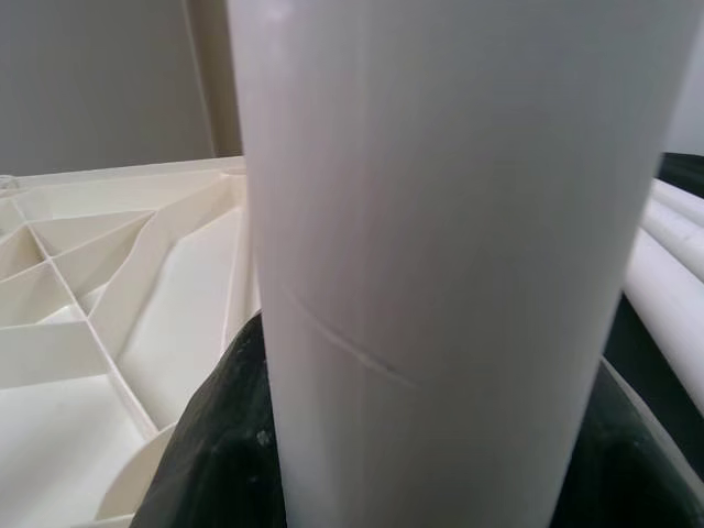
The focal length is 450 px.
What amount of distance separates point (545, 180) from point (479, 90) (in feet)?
0.041

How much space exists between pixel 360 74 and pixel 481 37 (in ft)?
0.041

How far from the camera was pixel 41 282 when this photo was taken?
11.04 inches

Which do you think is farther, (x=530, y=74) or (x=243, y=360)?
(x=243, y=360)

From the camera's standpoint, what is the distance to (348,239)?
0.053 m

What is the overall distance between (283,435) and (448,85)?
4.9 cm

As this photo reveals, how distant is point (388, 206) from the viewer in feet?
0.166

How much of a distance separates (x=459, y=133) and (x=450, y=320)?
2.2 cm

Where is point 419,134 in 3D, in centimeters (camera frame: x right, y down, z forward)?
(0.7, -1.3, 4.7)

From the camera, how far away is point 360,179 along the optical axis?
50 millimetres

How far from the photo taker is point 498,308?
54mm

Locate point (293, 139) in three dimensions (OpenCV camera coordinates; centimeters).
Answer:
(-0.7, -1.4, 5.1)

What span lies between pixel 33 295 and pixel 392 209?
0.943 ft

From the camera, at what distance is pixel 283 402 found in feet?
0.198

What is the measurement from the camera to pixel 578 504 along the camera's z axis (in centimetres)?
6.1

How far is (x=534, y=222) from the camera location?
0.166ft

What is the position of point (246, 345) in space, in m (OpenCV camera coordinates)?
(-0.016, 0.013, 0.068)

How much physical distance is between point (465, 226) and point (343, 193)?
14 mm

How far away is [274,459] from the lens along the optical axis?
0.199 ft
